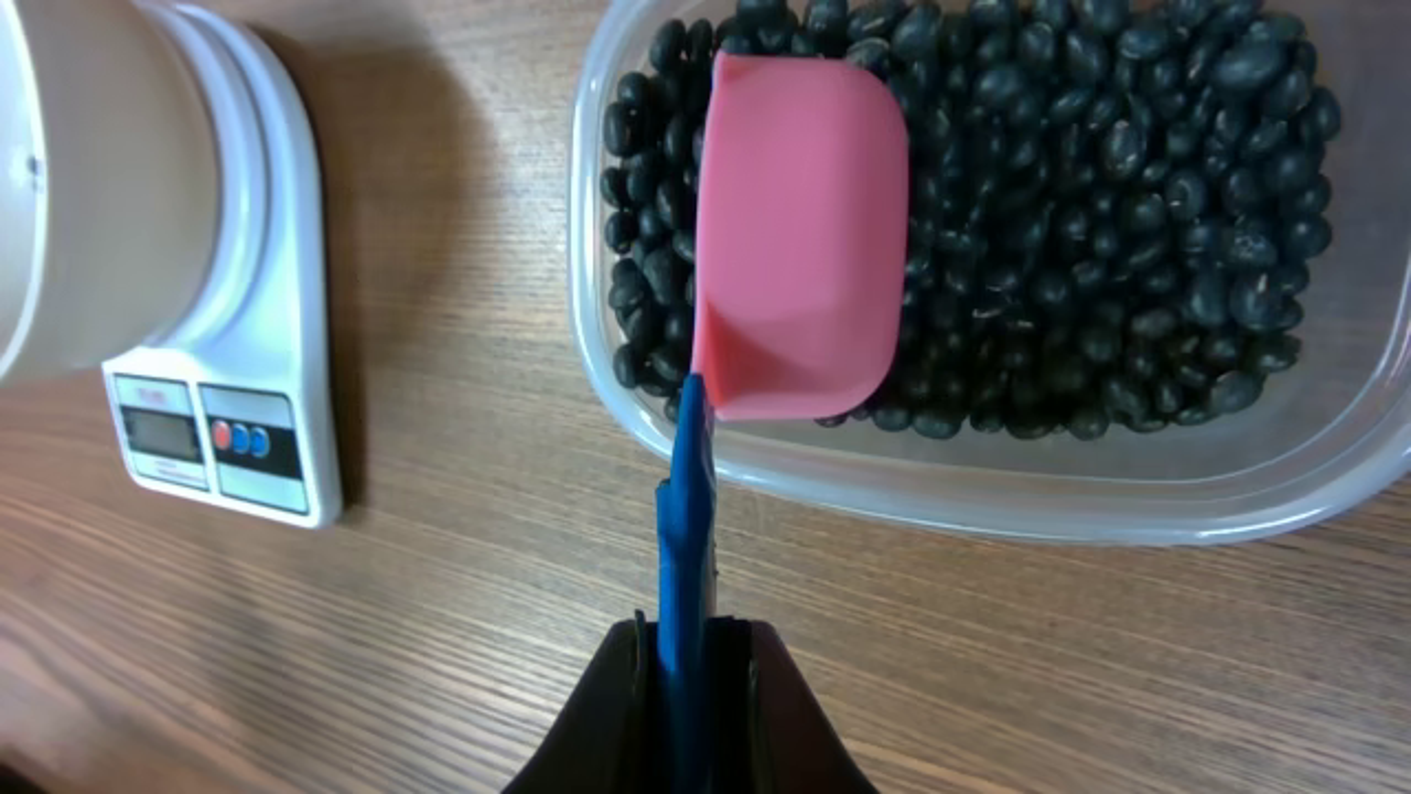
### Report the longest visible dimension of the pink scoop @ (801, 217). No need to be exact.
65 mm

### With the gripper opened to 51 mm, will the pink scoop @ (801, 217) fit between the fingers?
yes

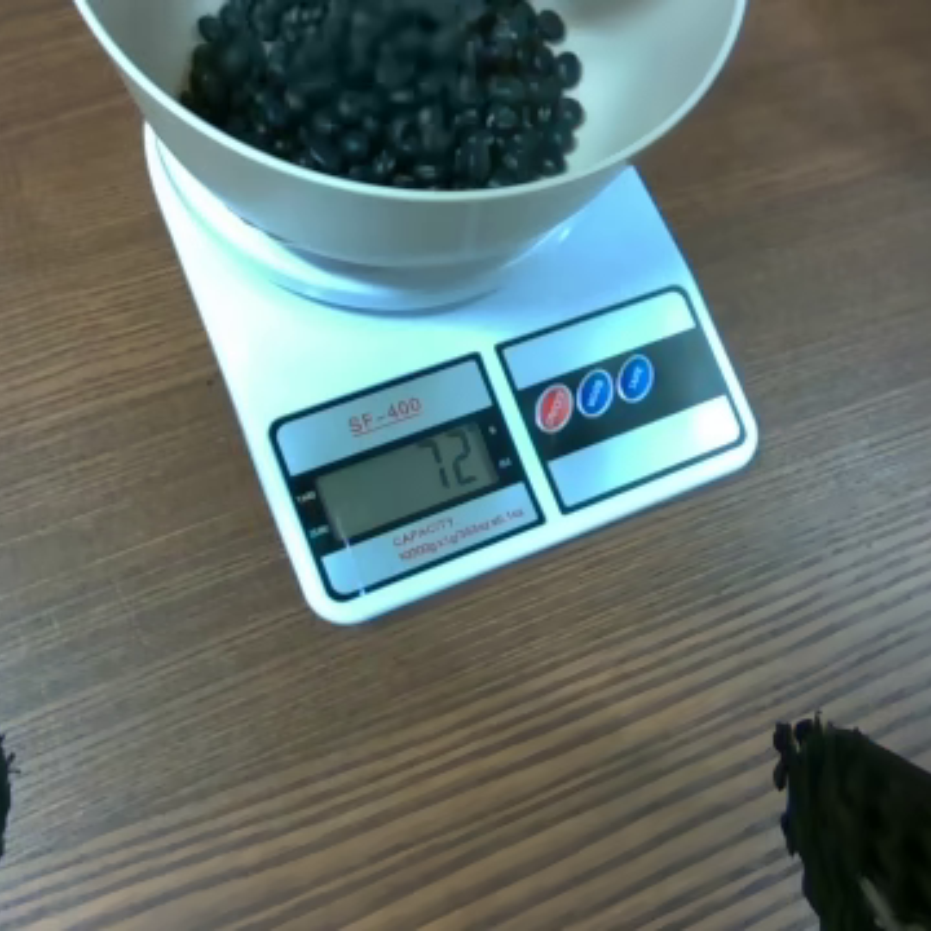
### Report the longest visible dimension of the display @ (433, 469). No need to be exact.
51 mm

